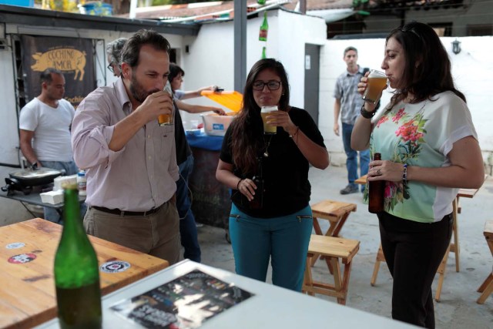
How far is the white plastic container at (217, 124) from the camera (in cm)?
460.2
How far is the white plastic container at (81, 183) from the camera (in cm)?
353.7
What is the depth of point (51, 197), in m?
3.38
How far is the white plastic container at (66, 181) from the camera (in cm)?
351.8
